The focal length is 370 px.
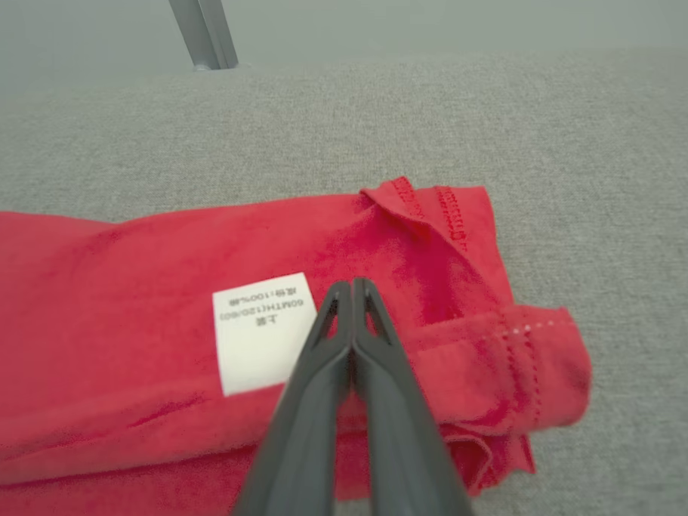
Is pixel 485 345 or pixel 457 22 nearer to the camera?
pixel 485 345

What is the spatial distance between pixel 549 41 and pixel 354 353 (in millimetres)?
649

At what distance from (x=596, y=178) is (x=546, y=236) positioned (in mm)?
49

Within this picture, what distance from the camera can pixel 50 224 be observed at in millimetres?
146

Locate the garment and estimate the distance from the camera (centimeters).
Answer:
(81, 331), 11.8 centimeters

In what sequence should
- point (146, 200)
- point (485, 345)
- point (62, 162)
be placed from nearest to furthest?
point (485, 345), point (146, 200), point (62, 162)

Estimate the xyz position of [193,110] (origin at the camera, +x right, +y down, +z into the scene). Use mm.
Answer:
(-96, -95, 236)

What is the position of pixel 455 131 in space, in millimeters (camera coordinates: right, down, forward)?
(61, -69, 203)

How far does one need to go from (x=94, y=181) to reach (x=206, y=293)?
0.121m

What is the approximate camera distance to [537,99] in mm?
224

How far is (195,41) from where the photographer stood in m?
0.558

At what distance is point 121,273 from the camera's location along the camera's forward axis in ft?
0.425

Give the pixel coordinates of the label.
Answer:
[262, 331]

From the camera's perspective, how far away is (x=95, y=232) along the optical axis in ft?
0.462

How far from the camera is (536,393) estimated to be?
0.085 m

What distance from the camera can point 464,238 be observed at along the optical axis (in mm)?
125

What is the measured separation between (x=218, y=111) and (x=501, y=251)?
18.7 centimetres

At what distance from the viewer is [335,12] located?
1.702 feet

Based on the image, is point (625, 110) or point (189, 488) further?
point (625, 110)
